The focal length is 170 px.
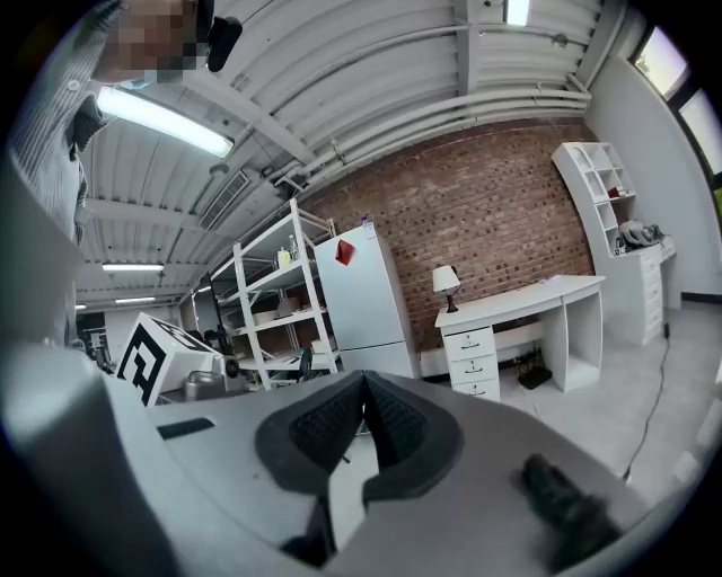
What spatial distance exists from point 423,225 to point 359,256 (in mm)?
865

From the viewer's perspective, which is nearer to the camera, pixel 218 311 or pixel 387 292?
pixel 387 292

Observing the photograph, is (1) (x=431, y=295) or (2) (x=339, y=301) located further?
(1) (x=431, y=295)

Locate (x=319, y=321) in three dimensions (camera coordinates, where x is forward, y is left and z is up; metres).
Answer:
(1.290, 0.341, -0.268)

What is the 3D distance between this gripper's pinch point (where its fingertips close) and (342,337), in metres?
1.23

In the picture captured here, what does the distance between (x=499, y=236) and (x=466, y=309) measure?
84.4 cm

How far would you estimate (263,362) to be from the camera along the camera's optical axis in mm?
1608

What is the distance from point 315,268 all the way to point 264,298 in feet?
4.98

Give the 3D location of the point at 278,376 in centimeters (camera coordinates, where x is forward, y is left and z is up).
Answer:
(163.1, 93.7, -98.3)

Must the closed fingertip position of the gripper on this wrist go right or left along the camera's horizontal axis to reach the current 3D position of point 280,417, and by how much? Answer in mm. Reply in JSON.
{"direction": "left", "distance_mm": 23}

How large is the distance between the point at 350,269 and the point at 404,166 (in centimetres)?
142.7

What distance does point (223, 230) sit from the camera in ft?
7.28

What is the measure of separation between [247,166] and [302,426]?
8.740 feet

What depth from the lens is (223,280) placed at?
227.5cm

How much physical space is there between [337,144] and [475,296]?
2217 millimetres

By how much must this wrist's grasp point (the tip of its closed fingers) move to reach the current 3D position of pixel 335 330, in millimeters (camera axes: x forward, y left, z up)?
(1188, 212, -285)

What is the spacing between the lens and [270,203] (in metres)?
2.06

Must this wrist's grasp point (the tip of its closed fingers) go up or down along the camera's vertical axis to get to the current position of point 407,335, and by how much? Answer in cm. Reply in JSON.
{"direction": "down", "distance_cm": 32.1}

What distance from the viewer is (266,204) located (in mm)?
2058

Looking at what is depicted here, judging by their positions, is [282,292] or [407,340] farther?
[282,292]

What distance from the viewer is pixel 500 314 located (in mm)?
909

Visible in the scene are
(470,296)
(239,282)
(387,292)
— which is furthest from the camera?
(239,282)

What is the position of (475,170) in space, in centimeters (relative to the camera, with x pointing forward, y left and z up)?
(139.0, -116.5, 121.9)

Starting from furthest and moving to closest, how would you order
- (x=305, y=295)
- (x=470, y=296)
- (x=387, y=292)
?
(x=305, y=295), (x=470, y=296), (x=387, y=292)

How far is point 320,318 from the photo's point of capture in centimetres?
129.6

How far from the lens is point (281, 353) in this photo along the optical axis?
2.01 m

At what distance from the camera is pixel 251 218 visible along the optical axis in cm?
220.3
